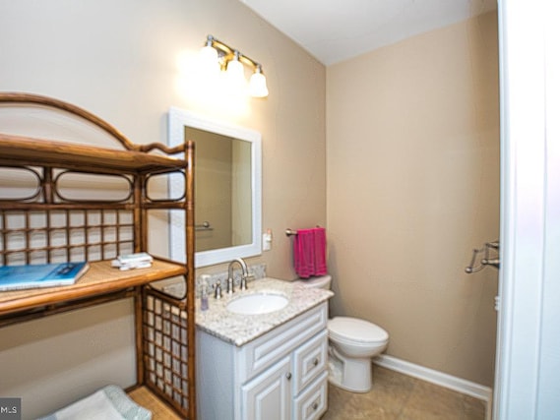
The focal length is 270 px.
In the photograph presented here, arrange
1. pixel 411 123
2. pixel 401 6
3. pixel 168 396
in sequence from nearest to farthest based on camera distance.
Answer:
1. pixel 168 396
2. pixel 401 6
3. pixel 411 123

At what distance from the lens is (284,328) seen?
4.16ft

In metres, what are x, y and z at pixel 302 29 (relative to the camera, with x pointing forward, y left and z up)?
(1.96, -0.16, 1.32)

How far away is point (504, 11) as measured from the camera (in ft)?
1.84

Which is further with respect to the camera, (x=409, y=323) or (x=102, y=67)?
(x=409, y=323)

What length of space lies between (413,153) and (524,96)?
5.53ft

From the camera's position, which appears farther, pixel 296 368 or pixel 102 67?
pixel 296 368

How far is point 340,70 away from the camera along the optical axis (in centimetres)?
244

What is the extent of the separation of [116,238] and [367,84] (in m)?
2.20

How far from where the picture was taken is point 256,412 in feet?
3.70

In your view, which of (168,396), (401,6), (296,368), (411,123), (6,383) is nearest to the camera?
(6,383)

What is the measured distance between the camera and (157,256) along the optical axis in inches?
49.2

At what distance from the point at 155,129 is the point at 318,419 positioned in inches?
73.4

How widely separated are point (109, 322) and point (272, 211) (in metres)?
1.18

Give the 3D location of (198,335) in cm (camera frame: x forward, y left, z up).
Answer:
(119, 37, -56)

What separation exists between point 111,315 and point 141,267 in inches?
13.3

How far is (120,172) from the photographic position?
3.64 feet

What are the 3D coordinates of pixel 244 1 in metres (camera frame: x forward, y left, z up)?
(1.67, 0.23, 1.31)

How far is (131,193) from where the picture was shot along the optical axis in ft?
3.76

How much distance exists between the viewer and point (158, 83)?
125cm

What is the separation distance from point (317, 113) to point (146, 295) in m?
1.99

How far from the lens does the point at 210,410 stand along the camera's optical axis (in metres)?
1.16

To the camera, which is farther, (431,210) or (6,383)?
(431,210)
